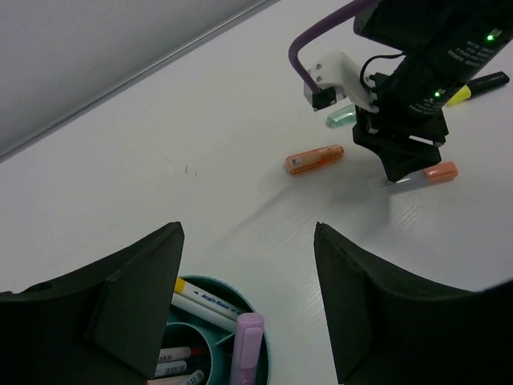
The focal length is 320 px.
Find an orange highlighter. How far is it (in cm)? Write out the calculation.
Location: (314, 159)
Edge pixels: (285, 167), (344, 151)
Apparent size = √((344 − 285)² + (167 − 151)²) = 61 px
Physical size ≈ 8.8 cm
Distance from the camera = focal length × physical size ÷ apparent size = 320 × 8.8 ÷ 61 = 46.2 cm
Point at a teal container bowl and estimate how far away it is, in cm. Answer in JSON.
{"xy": [216, 283], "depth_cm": 29.1}
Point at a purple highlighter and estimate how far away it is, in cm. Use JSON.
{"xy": [247, 346], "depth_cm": 25.5}
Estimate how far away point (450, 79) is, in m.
0.274
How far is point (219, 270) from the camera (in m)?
0.389
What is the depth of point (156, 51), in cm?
60.5
